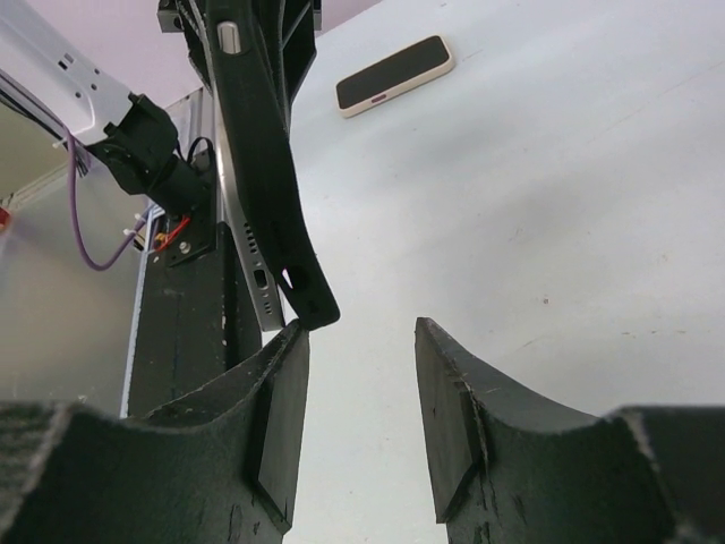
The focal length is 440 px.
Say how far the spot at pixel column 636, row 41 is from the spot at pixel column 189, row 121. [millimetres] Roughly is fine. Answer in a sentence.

Measured in 3D, the distance from the spot at pixel column 636, row 41 to the spot at pixel column 189, row 121 is 633 mm.

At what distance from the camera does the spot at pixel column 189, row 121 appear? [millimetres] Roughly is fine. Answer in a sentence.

As far as I can tell, the spot at pixel column 189, row 121 is 728 mm from the camera.

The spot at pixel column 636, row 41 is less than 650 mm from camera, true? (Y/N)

Y

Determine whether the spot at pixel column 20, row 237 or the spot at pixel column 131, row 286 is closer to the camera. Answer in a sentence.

Between the spot at pixel column 20, row 237 and the spot at pixel column 131, row 286, the one more in the foreground is the spot at pixel column 131, row 286.

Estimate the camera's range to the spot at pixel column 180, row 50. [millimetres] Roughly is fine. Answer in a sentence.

The distance from the camera to the spot at pixel column 180, row 50 is 745 mm.

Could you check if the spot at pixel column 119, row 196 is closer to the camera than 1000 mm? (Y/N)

Y

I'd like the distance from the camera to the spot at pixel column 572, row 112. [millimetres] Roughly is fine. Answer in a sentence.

The distance from the camera to the spot at pixel column 572, row 112 is 418 mm.

